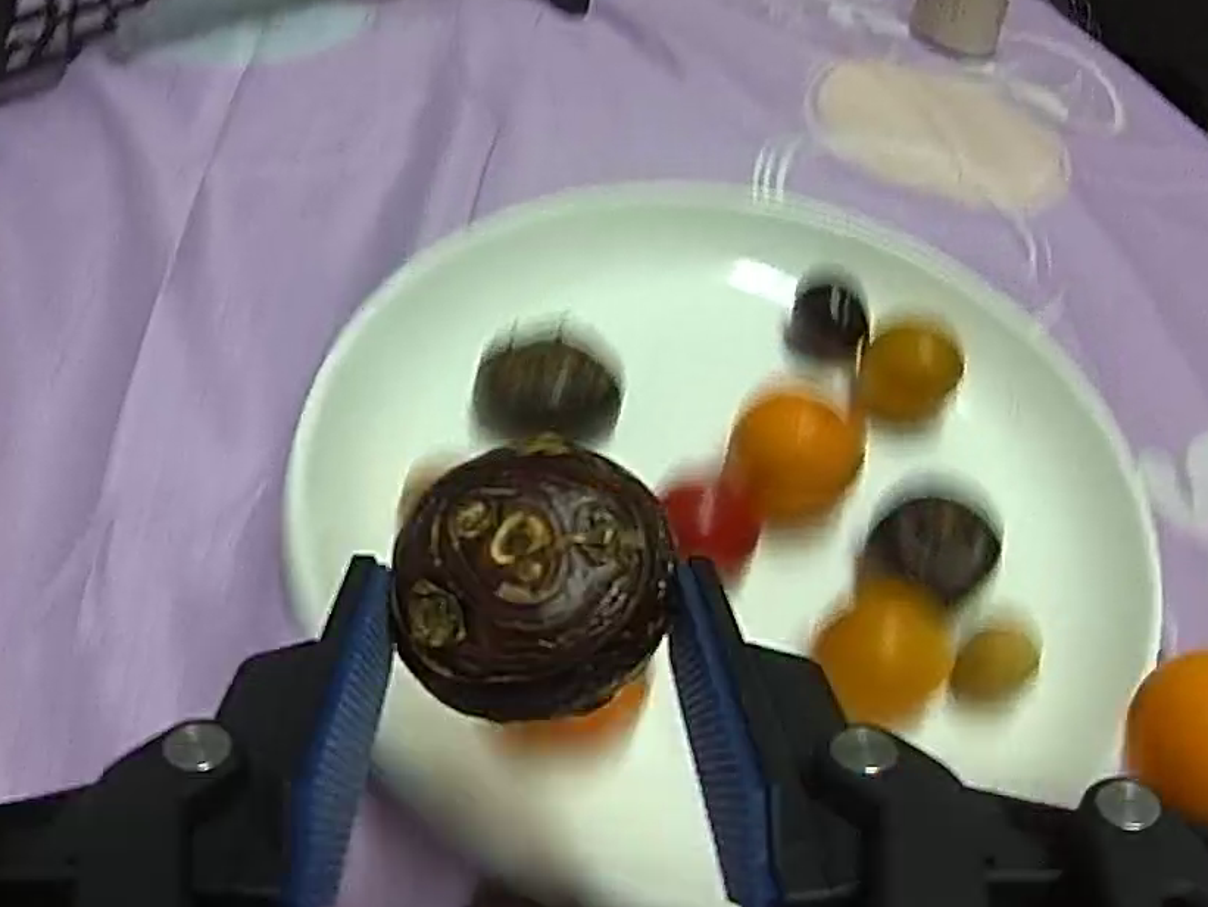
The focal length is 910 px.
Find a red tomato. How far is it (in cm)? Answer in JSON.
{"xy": [711, 519], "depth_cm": 22.7}
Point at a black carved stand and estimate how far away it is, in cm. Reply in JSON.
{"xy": [24, 6], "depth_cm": 41.6}
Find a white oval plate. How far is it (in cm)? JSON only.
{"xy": [677, 273], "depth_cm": 32.7}
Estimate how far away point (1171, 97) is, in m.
1.30
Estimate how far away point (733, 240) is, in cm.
32.9
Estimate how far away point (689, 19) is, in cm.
53.7
